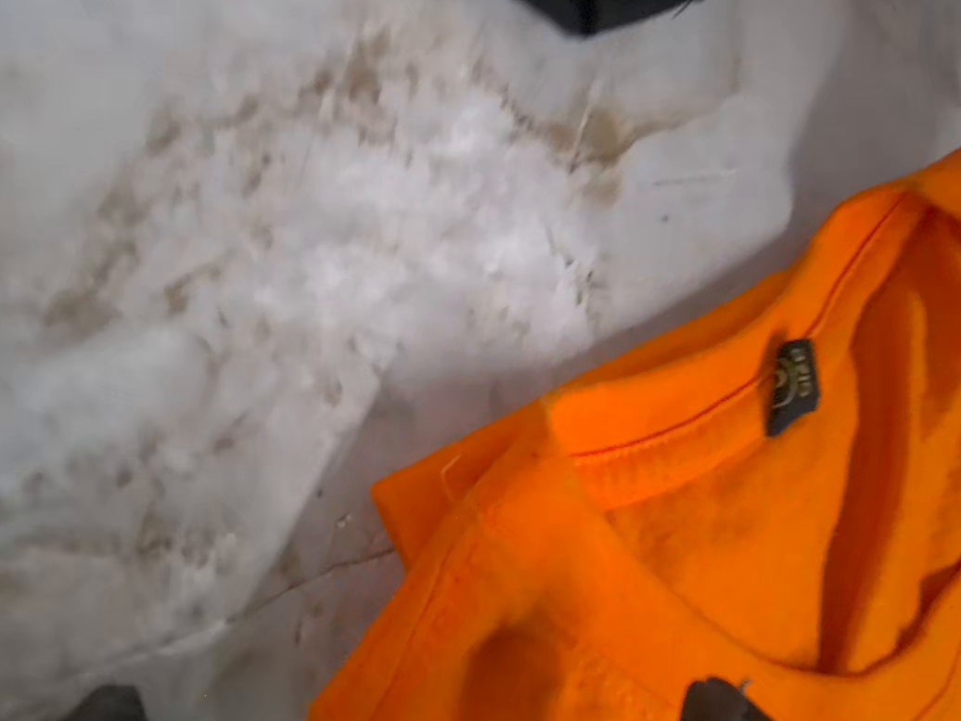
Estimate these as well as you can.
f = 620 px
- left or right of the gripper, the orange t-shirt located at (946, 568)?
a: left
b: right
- b
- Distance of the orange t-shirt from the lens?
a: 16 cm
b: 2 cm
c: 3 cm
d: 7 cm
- a
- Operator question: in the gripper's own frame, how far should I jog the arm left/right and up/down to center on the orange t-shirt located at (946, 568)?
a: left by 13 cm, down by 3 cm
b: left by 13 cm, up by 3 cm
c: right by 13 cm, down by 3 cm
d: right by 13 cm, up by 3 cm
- c
